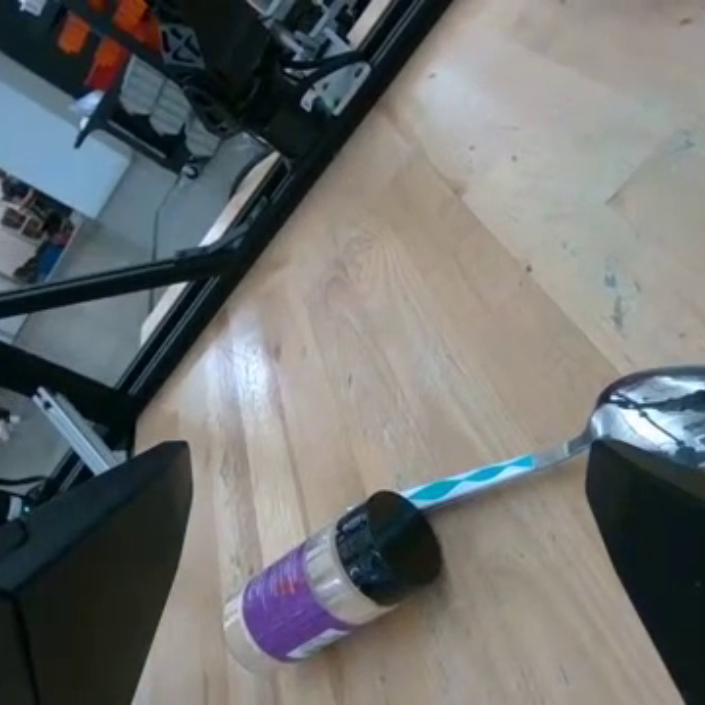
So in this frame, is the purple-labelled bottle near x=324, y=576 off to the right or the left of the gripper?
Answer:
Left.
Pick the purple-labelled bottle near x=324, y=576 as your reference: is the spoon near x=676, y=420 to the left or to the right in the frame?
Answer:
Right.
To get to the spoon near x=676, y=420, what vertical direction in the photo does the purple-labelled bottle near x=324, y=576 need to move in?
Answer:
Up.
